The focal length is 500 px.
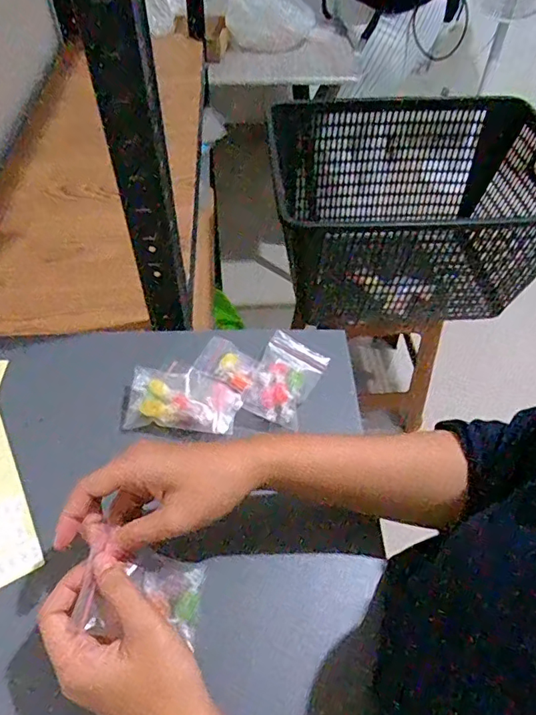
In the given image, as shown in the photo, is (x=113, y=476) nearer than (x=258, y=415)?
Yes

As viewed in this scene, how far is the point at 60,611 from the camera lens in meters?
0.288

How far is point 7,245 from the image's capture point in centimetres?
67.5

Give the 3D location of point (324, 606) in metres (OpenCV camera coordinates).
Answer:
(0.040, 0.177, 0.355)

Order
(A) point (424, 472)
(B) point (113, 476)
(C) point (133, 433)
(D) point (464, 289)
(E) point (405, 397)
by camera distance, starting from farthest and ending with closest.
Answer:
1. (E) point (405, 397)
2. (D) point (464, 289)
3. (C) point (133, 433)
4. (A) point (424, 472)
5. (B) point (113, 476)

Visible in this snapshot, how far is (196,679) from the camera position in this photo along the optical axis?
0.276 meters

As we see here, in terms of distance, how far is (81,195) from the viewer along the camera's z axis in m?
0.739

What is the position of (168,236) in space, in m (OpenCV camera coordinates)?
(-0.092, -0.111, 0.457)

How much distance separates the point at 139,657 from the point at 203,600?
8.6cm

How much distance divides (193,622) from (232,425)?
0.152 metres

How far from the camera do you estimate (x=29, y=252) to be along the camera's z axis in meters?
0.663

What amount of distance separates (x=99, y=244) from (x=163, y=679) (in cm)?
53.7

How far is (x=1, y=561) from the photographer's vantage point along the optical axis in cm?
36.9

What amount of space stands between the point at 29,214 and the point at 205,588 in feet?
1.989

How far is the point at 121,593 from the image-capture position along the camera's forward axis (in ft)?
0.948

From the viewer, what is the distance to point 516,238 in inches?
35.28

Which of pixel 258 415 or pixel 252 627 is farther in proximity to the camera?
pixel 258 415

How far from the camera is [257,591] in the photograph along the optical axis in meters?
0.361

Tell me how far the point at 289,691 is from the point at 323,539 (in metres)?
0.100

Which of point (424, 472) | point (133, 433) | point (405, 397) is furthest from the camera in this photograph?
point (405, 397)

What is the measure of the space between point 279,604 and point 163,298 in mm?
297

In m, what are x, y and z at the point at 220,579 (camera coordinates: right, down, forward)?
(-0.035, 0.161, 0.363)

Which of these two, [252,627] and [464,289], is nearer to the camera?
[252,627]
